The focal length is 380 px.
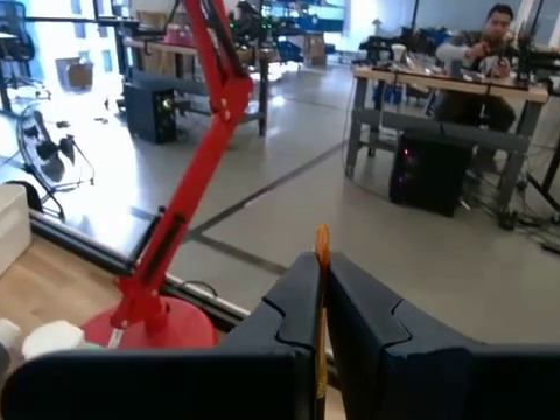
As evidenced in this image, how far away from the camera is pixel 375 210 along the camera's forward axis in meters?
2.514

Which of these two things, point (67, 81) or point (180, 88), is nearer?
point (180, 88)

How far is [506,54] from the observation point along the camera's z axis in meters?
2.514

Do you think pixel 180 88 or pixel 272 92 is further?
pixel 272 92

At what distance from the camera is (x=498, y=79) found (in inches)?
93.79

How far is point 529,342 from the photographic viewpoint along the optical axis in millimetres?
1540

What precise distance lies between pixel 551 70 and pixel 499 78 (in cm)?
30.8

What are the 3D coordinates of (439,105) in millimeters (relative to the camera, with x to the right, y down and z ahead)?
(1141, -748, 2658)

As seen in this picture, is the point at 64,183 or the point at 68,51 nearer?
the point at 64,183

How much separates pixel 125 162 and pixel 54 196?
73.5 cm

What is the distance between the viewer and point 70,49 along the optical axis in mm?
4546

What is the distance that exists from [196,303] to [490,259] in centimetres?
207.4

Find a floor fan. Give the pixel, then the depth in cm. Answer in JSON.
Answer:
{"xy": [51, 158], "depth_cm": 224.8}

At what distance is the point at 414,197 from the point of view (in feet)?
8.353

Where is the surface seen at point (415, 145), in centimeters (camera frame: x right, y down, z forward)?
(87.6, -41.7, 240.5)

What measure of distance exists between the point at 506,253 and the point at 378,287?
2.419 m

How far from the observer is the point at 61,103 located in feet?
14.678

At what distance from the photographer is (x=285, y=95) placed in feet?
17.150
